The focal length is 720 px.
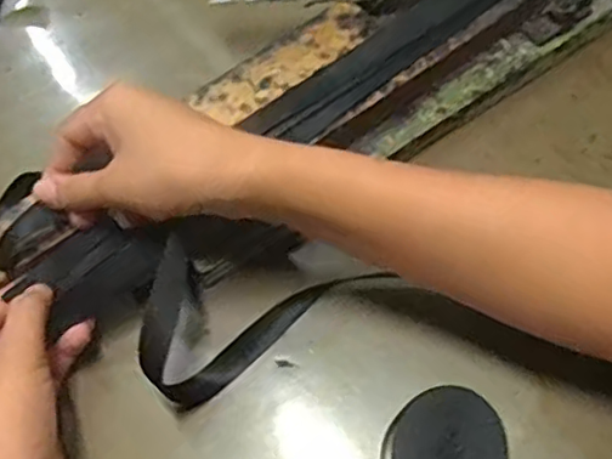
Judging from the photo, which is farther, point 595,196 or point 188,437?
point 188,437

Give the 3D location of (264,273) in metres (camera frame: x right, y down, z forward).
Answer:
(-0.023, 0.026, 0.413)

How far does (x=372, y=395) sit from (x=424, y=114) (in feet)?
0.578

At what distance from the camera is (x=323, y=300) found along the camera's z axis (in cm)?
40.7

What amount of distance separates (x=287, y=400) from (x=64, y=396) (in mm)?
121

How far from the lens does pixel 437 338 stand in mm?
388

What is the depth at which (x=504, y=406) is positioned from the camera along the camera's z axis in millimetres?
365

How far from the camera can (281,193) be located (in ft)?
1.095

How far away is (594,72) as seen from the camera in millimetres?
473

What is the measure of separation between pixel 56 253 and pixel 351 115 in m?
0.180

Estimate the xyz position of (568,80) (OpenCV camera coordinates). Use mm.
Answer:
(172, -97, 470)

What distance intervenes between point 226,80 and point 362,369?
0.190m

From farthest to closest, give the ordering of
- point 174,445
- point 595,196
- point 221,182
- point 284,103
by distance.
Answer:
1. point 284,103
2. point 174,445
3. point 221,182
4. point 595,196

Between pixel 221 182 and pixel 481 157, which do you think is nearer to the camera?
pixel 221 182

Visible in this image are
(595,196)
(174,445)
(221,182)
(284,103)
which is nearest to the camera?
(595,196)

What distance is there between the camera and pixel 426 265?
332 millimetres

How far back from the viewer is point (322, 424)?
37.3 centimetres

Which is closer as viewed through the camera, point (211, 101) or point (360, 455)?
point (360, 455)

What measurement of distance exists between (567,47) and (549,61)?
0.051 ft

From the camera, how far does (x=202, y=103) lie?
1.411 feet

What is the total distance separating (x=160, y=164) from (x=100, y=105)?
0.049 m

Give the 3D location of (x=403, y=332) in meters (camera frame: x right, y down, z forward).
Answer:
(0.054, 0.057, 0.393)

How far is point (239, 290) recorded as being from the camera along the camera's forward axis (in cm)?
40.9
